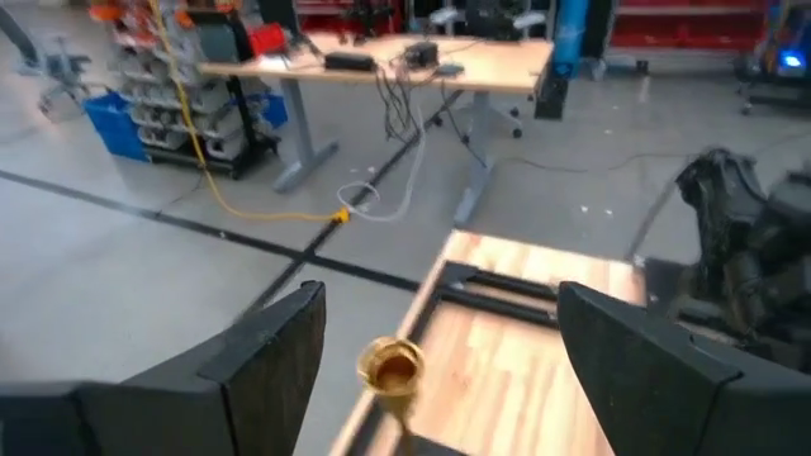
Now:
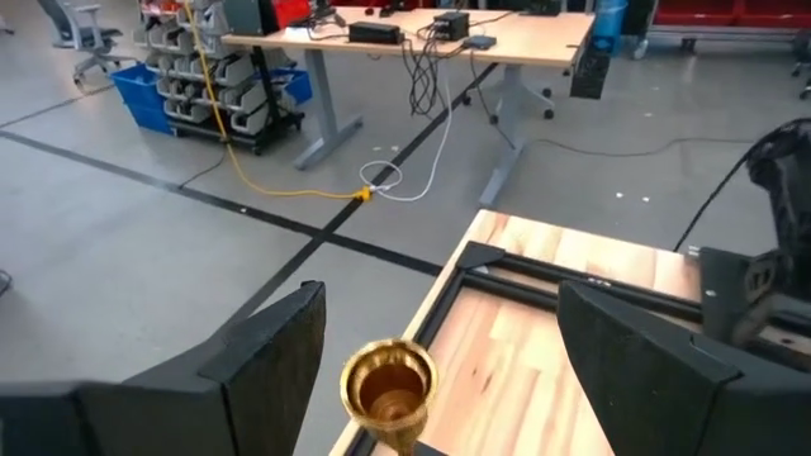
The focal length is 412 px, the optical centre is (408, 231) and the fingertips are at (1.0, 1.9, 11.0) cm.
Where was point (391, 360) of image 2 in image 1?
[395, 353]
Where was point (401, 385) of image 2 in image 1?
[401, 372]
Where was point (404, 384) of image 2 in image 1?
[404, 371]
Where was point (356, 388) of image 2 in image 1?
[373, 371]
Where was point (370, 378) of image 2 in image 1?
[382, 365]
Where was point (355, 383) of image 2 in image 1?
[372, 368]
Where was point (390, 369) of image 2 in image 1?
[395, 360]
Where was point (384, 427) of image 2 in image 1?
[393, 396]
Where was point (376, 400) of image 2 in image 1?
[386, 381]
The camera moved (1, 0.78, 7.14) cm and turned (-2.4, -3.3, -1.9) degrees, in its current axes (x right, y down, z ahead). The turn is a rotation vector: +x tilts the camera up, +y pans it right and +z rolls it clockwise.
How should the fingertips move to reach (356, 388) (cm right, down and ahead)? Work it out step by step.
In image 1: (373, 371)
Lens distortion: small
With the camera's turn undone = (373, 371) rotated by (2.4, 3.3, 1.9) degrees = (393, 351)
Disparity in x = 393 − 356 = 37 px
Pixels from centre = 393 − 408 = -15 px
Depth = (focal length × move right − pixels from centre × move ahead) / disparity = (412 × 1 − (-15) × 7.14) / 37 = (412 − (-107.1)) / 37 = 519.1 / 37 = 14.0 cm
Right of the camera = (x − centre x) × depth / focal length = (356 − 408) × 14.0 / 412 = -1.8 cm
Down from the camera = (y − centre y) × depth / focal length = (388 − 231) × 14.0 / 412 = 5.3 cm
From the fingertips = (right, down, depth) − fingertips = (-1.8, 5.3, 14.0) − (1.0, 1.9, 11.0) = (-2.8, 3.4, 3.0) cm
Between the fingers? no
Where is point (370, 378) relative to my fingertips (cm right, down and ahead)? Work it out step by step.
In image 1: (382, 365)
Lens distortion: small
With the camera's turn undone = (382, 365) rotated by (2.4, 3.3, 1.9) degrees = (402, 345)
Disparity in y = 345 − 378 = -33 px
Pixels from centre = 345 − 231 = 114 px
Depth = (focal length × move down − pixels from centre × move ahead) / disparity = (412 × 0.78 − 114 × 7.14) / (-33) = (321.36 − 813.96) / (-33) = -492.6 / (-33) = 14.9 cm
Right of the camera = (x − centre x) × depth / focal length = (370 − 408) × 14.9 / 412 = -1.4 cm
Down from the camera = (y − centre y) × depth / focal length = (378 − 231) × 14.9 / 412 = 5.3 cm
From the fingertips = (right, down, depth) − fingertips = (-1.4, 5.3, 14.9) − (1.0, 1.9, 11.0) = (-2.4, 3.4, 3.9) cm
Between the fingers? no
